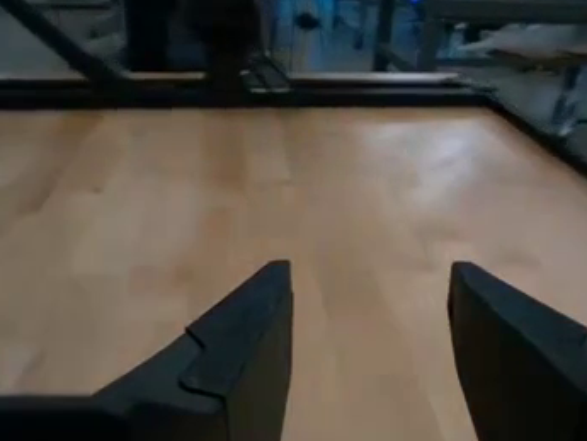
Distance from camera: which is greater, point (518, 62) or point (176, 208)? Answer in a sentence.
Comparing point (518, 62) with point (176, 208), the object at greater depth is point (518, 62).
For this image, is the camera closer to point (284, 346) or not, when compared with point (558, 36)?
Yes
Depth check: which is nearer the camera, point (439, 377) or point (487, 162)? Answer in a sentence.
Comparing point (439, 377) and point (487, 162), the smaller distance from the camera belongs to point (439, 377).
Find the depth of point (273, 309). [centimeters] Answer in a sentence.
Point (273, 309) lies at roughly 8.5cm from the camera.
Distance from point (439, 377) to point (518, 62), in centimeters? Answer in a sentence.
Measured in 3D, the distance from point (518, 62) to point (439, 377) is 249.6cm.
